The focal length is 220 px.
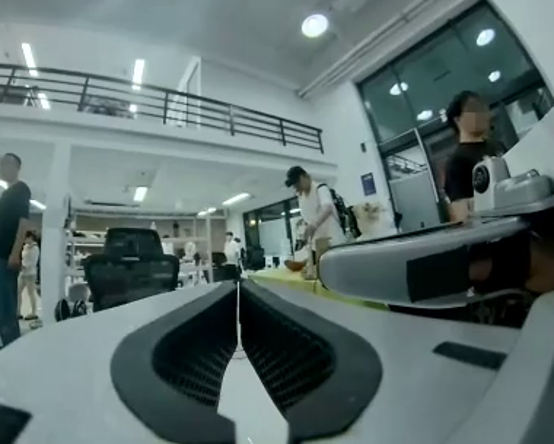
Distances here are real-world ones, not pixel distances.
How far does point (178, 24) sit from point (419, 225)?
6.402 m

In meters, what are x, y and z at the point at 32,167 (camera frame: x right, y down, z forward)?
(-4.057, -0.699, 2.249)

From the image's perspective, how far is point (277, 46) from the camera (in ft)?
14.229

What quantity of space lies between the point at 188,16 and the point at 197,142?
280.7 centimetres

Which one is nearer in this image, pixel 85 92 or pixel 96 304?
pixel 96 304

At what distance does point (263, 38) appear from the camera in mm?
4030

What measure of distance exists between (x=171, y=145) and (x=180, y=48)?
2704 millimetres

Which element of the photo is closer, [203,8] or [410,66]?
[203,8]

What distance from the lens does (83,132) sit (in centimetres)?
208.0

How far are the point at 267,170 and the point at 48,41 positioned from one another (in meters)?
5.844

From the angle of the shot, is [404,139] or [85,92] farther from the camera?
[404,139]

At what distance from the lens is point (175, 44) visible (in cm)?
337.3

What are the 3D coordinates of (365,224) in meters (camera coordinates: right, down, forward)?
(1.906, 0.084, 4.825)

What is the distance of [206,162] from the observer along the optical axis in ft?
11.154

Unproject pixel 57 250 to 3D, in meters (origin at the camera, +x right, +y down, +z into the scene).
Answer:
(-2.472, 0.479, 1.829)

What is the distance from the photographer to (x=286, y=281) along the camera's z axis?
179.8 cm

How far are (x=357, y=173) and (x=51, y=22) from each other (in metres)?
7.398

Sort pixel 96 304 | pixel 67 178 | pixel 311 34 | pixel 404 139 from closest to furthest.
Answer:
1. pixel 96 304
2. pixel 67 178
3. pixel 311 34
4. pixel 404 139

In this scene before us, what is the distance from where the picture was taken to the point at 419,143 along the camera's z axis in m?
4.156

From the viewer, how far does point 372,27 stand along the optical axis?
3715mm

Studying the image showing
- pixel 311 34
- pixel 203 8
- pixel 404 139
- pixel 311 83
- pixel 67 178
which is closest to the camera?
pixel 67 178

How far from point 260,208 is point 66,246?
17.496 ft

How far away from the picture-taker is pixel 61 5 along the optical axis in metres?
1.496
